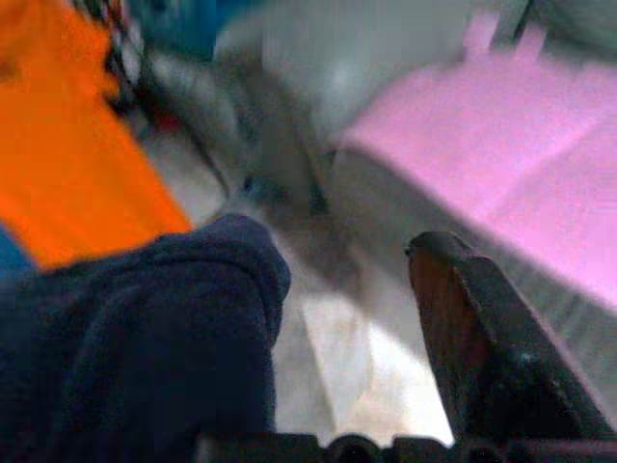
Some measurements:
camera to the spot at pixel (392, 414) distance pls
That's 72.6 cm.
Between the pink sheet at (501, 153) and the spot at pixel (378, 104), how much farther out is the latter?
Approximately 12.4 cm.
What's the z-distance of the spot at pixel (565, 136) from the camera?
That's 52.4 cm.
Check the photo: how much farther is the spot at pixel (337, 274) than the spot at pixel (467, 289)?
Around 88.1 cm deeper.
